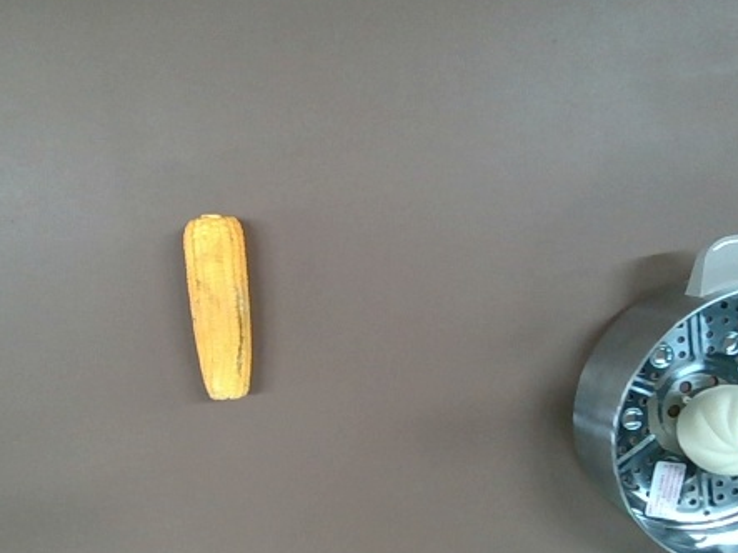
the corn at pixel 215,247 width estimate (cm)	5
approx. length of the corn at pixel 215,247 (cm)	15
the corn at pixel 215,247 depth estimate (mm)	519
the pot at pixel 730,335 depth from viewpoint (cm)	57
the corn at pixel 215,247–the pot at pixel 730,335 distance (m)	0.46
